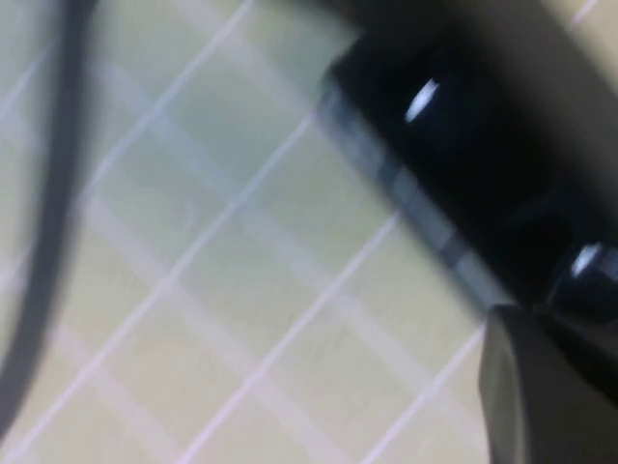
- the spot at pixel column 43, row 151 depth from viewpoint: 24 cm.
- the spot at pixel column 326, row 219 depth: 22 cm.
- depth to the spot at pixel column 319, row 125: 23 cm.
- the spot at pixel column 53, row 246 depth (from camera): 24 cm.
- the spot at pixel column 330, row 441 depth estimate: 21 cm.
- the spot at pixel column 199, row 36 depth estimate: 24 cm.
